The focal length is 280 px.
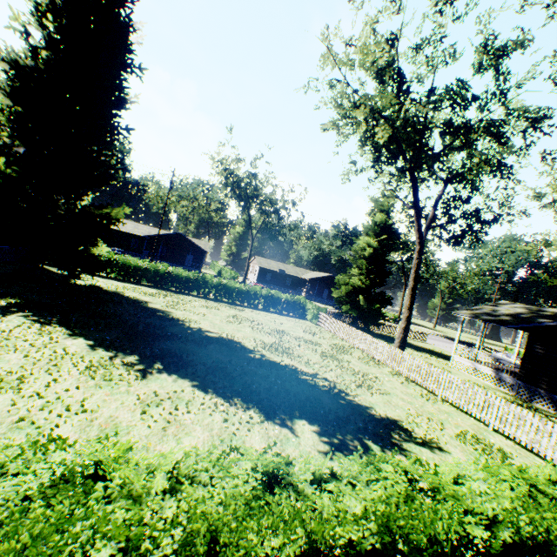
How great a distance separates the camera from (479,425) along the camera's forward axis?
1164 cm

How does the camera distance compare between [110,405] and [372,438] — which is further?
[372,438]

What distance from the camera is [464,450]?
9023 millimetres

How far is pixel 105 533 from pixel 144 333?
10.9 meters

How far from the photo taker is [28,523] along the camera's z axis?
216 centimetres

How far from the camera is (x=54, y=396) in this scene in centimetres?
645

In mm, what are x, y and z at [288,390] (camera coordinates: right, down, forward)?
(366, 4091, 10188)

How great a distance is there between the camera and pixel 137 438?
5797mm

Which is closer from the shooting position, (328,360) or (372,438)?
(372,438)

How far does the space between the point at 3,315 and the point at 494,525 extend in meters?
14.8

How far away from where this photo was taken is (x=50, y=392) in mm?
6547

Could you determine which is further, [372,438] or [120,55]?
[120,55]

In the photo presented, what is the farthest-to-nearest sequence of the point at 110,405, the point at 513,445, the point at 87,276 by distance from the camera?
1. the point at 87,276
2. the point at 513,445
3. the point at 110,405

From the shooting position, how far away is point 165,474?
9.11 feet

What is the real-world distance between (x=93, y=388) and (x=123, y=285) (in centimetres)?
1740

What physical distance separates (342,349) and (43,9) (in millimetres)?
26154

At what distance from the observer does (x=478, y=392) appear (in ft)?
39.9

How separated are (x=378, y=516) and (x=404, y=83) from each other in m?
20.6

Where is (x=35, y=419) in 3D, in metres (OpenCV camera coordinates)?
(-4.87, 2.83, 5.57)

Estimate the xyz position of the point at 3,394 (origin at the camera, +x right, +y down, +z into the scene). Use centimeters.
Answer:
(-600, 253, 607)

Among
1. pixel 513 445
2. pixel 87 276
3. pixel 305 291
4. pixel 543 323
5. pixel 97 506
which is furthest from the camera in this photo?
pixel 305 291

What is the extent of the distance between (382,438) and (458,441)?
329 centimetres

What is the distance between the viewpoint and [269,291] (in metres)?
28.8
